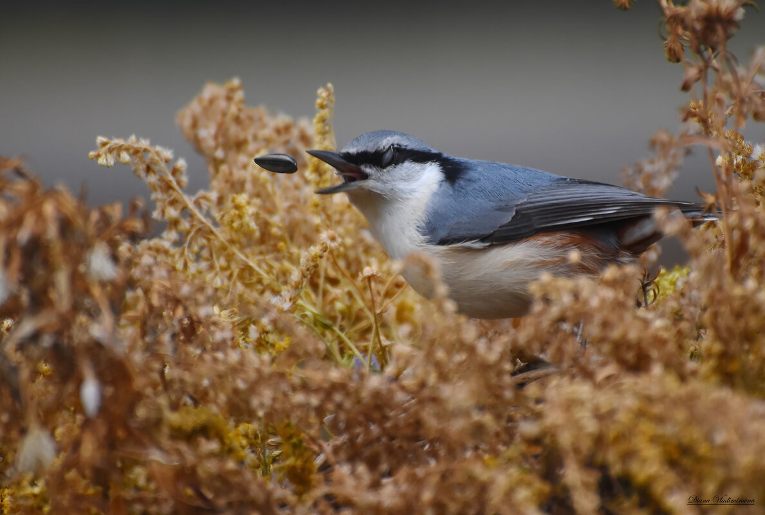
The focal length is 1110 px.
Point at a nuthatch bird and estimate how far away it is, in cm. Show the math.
Pixel: (491, 219)
Edges: (316, 191), (711, 216)
Span in the image = √((711 - 316)² + (216 - 191)²) = 396 px
Real span ≈ 12.7 cm
Distance from the camera = focal length · real span / span in the image = 1110 · 12.7 / 396 = 35.6 cm
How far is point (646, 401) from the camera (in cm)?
21.4
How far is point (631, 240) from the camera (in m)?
0.36
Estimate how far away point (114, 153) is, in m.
0.31
